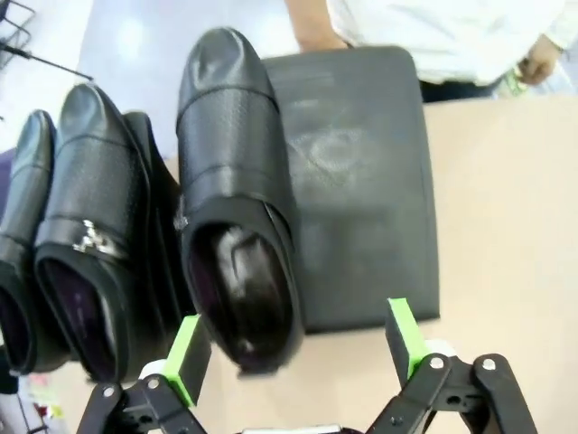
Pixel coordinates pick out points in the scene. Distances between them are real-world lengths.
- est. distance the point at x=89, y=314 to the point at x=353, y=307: 226 millimeters
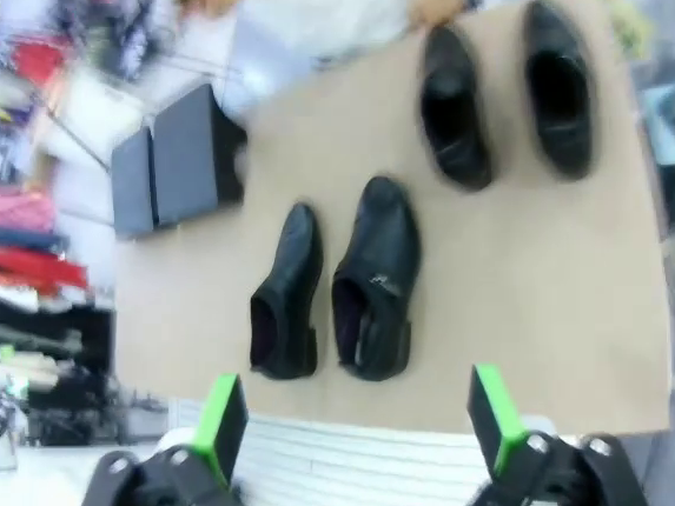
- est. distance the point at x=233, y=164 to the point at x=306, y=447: 566 millimeters
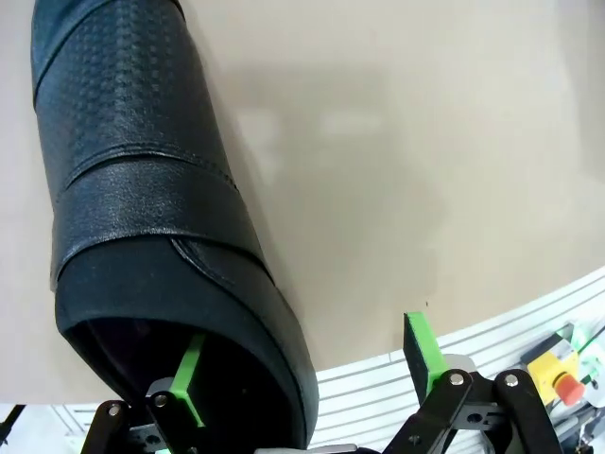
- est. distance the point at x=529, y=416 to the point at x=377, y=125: 142 millimeters
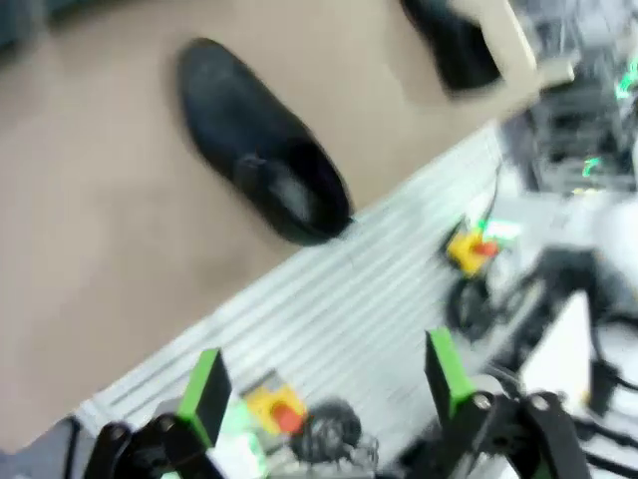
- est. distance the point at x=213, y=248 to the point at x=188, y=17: 275 millimeters
